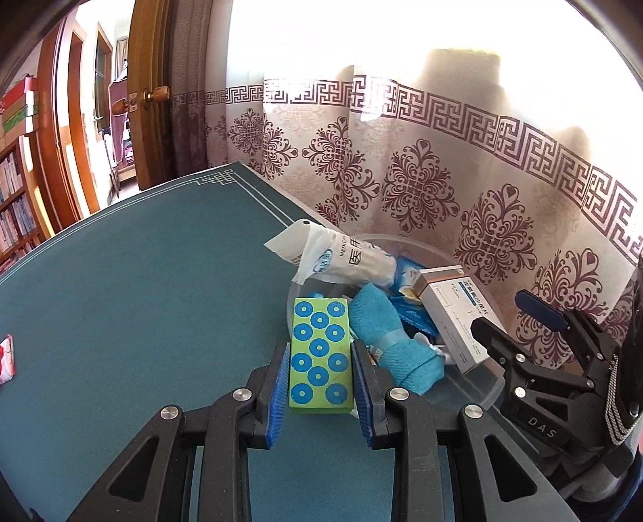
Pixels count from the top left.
Depth of the spot at (304, 233) from the viewer?
A: 9.2 cm
B: 18.2 cm
Answer:
B
Taking 4 cm as the threshold, is the spot at (294, 387) beyond it from the camera?
A: No
B: Yes
Answer:
B
Between the spot at (316, 157) and the spot at (298, 349), which is further from where the shot was taken?
A: the spot at (316, 157)
B: the spot at (298, 349)
Answer:
A
